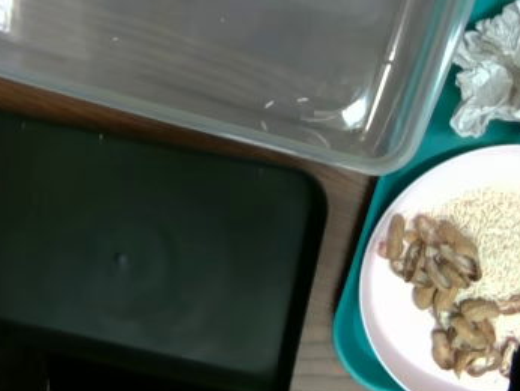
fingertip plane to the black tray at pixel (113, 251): 22 centimetres
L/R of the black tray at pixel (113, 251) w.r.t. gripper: left
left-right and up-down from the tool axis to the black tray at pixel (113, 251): 12 centimetres left and 12 centimetres down
